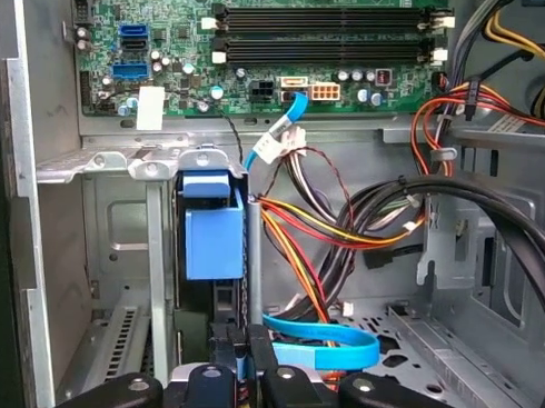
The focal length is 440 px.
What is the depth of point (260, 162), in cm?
30.8
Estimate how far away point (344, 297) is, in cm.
33.3
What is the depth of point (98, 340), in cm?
26.8
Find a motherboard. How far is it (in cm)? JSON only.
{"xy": [236, 6], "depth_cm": 28.3}
